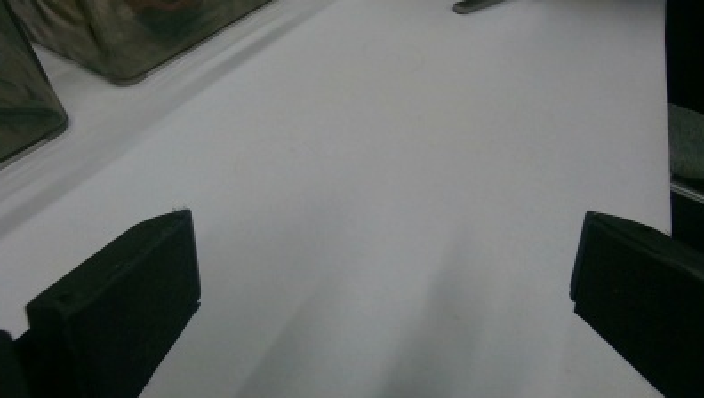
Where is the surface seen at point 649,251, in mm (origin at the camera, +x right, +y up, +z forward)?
(52, -9, 67)

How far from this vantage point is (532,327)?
0.144 m

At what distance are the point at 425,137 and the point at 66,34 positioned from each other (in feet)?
0.612

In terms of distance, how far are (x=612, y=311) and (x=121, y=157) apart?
18.5cm

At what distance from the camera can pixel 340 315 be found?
0.453 feet

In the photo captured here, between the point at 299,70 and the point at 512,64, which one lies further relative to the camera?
the point at 512,64

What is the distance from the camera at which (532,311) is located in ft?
0.484

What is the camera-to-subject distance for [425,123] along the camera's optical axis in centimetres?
20.9

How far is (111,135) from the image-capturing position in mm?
177

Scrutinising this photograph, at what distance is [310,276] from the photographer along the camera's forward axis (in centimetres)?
14.6

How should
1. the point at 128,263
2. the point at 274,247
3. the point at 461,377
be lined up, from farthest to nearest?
the point at 274,247, the point at 461,377, the point at 128,263

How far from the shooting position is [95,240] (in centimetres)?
14.4

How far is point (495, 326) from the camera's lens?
142mm

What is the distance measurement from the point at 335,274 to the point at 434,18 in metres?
0.224

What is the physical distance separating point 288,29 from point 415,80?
0.091 m

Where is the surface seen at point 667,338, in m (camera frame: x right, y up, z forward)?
(0.053, -0.023, 0.065)

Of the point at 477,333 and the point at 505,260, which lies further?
the point at 505,260

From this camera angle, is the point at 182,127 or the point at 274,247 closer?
the point at 274,247

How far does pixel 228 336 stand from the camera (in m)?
0.129

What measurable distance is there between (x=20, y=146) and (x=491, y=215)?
0.676 ft

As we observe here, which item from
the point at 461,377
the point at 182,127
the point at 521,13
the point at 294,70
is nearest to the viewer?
the point at 461,377

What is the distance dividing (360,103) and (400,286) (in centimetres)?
10.9

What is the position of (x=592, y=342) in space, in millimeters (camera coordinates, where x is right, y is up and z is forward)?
(90, -53, 143)
